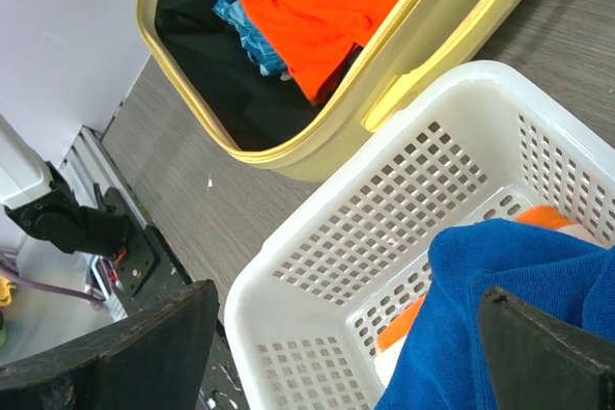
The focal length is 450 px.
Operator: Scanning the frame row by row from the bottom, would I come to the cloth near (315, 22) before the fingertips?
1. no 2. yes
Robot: 1
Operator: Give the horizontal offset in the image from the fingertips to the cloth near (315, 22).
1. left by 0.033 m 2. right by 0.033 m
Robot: 1
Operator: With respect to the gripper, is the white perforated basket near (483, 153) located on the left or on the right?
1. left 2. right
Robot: 2
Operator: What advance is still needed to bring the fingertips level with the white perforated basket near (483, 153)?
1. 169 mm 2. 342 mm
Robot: 1
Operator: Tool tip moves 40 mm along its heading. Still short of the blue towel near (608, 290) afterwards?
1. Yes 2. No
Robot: 2
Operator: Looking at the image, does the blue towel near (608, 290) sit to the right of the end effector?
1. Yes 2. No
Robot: 1
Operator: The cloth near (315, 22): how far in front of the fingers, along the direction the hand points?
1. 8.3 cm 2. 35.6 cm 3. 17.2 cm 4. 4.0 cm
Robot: 2
